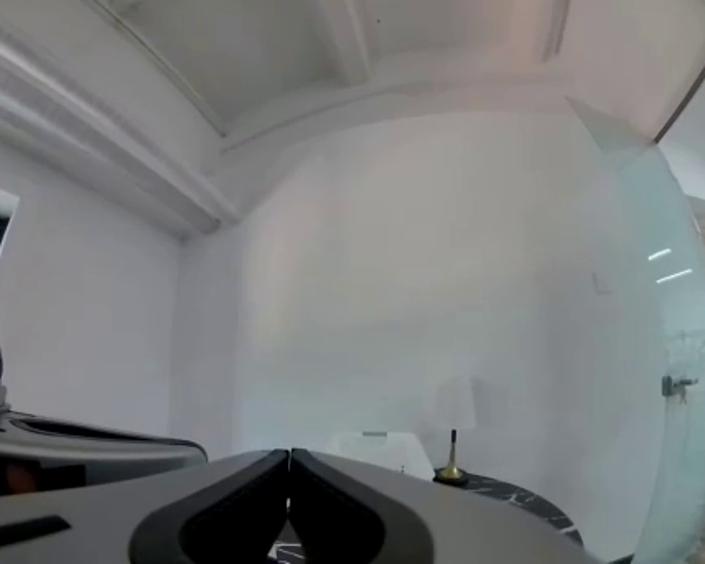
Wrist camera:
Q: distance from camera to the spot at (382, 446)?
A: 0.69 metres
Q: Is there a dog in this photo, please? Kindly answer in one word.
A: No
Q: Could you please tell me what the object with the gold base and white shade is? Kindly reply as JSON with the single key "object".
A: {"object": "table lamp"}
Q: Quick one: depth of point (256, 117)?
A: 1.88 metres
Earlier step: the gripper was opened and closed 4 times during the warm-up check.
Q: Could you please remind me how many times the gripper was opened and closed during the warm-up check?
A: The gripper was opened and closed 4 times.
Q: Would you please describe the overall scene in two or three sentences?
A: The camera looks across a white-walled room with pipes and beams near the ceiling, with dark gripper fingers at the bottom of the view. A lamp with a white shade stands on a dark, marble-patterned surface beside a white object. On the right is a glass panel or door with a metal handle.
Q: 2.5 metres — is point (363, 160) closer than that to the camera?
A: Yep
